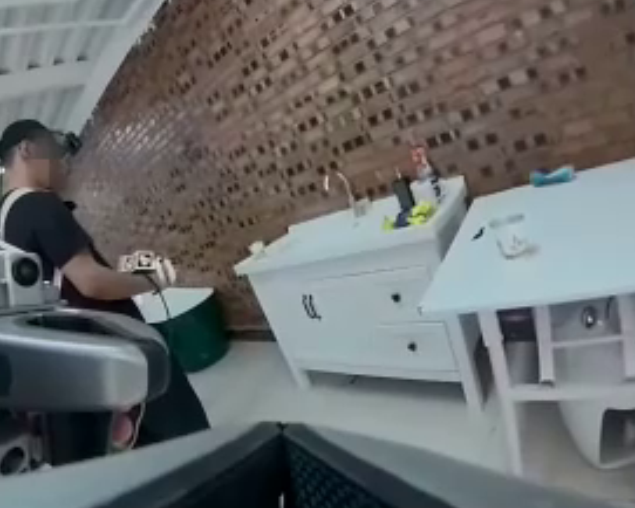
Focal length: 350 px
Input: Give the 3D distance separating the brick wall near 399,45 and point 565,438. Answer in meters. Format: JSON
Output: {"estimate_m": 1.56}
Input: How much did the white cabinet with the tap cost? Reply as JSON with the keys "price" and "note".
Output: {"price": null, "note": "The photo doesn't show what the cabinet cost, so I can't tell."}
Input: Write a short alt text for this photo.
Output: A tilted view of a room with a patterned brick wall, white furniture, and a person in a dark cap and dark clothes standing at the left.
Input: How distant is point 429,392 from point 451,52 in meters? Format: JSON
Output: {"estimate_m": 1.41}
Input: How far off is point 310,106 from whoever took this picture in meters? Format: JSON
Output: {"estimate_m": 1.65}
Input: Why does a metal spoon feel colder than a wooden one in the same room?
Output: Metal conducts heat away from your hand faster than wood does, so it feels colder even at the same temperature.
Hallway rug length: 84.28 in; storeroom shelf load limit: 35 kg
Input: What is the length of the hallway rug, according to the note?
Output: 84.28 in
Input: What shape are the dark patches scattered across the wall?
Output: They are small rectangles, much like the ends of bricks.
